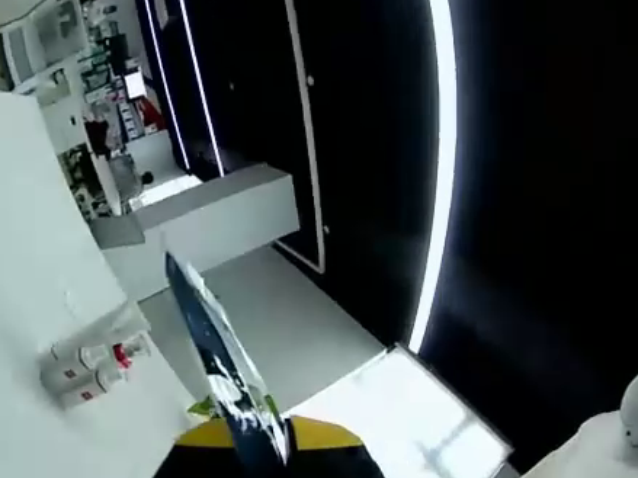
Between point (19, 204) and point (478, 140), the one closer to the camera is point (19, 204).
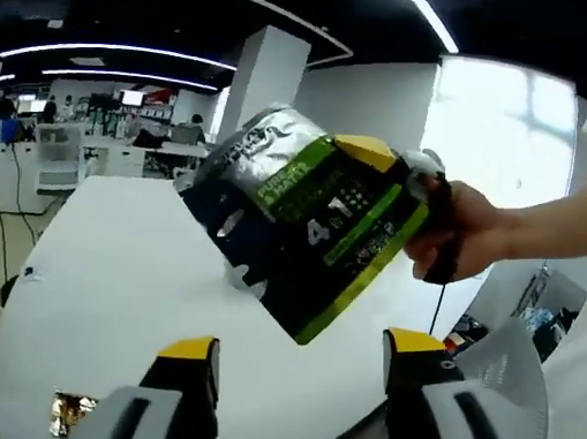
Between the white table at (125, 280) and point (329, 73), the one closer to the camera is the white table at (125, 280).
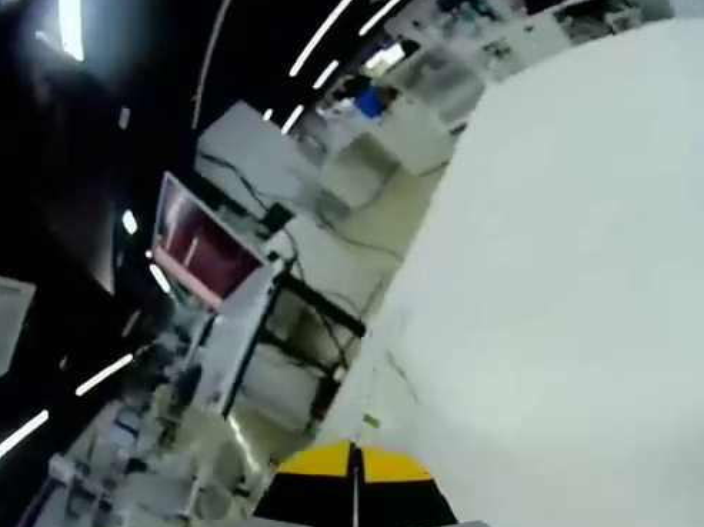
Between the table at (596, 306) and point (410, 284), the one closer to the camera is the table at (596, 306).
